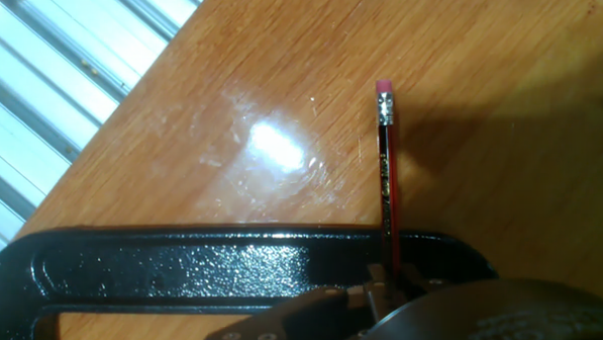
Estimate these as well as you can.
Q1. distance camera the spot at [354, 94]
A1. About 0.255 meters.

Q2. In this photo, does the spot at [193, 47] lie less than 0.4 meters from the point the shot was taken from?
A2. Yes.

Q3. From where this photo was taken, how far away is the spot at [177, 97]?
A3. About 0.260 meters.

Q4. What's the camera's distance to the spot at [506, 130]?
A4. About 0.251 meters.

